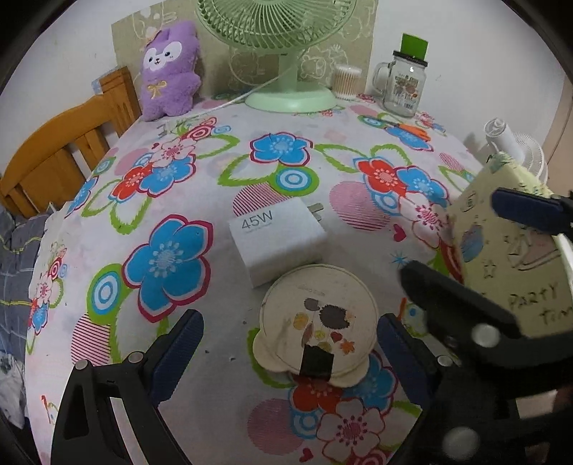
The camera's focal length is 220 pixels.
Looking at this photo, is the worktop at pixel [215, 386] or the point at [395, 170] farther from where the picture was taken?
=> point at [395, 170]
